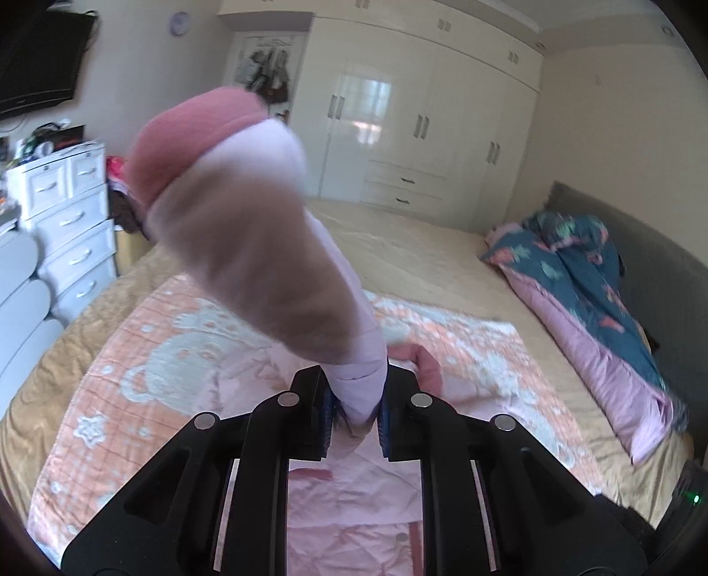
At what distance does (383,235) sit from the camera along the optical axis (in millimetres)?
1247

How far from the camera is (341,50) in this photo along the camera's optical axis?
1.79 meters

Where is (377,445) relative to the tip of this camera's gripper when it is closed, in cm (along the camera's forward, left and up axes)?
(19.4, -3.3, -18.8)

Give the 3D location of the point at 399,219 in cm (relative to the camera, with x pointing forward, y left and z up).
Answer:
(160.1, -27.6, 38.2)

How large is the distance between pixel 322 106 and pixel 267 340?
90.90 inches

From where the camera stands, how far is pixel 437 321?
70.6 centimetres

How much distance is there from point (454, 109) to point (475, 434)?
2783 mm

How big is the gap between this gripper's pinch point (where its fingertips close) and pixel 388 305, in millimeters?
586

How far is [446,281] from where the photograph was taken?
0.98 metres

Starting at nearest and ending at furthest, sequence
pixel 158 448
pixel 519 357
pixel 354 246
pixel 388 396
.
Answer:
pixel 388 396 → pixel 158 448 → pixel 519 357 → pixel 354 246

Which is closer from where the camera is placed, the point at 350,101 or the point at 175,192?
the point at 175,192

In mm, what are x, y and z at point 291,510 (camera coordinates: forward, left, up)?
(227, 72, -263)

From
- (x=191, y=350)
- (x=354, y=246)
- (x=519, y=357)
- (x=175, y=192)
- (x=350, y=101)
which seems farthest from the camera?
(x=350, y=101)

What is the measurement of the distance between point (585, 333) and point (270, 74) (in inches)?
130.70

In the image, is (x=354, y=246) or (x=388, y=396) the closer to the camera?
(x=388, y=396)

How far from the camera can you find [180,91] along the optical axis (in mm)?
1587

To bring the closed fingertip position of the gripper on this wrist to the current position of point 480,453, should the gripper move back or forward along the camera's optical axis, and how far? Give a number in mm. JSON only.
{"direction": "back", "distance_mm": 70}

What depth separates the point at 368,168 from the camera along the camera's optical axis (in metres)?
2.39

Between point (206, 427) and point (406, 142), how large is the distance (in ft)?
8.65

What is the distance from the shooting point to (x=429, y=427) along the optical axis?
0.213 ft

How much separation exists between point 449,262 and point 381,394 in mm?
1173

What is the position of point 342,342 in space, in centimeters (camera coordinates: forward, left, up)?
(6.5, 0.3, -1.4)

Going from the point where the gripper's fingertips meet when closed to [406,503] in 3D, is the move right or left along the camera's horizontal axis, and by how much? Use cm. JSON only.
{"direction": "right", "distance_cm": 6.5}

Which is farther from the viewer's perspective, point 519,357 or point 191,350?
point 519,357

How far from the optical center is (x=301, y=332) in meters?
0.06

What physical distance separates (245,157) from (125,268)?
1.74 metres

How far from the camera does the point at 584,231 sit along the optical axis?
893 mm
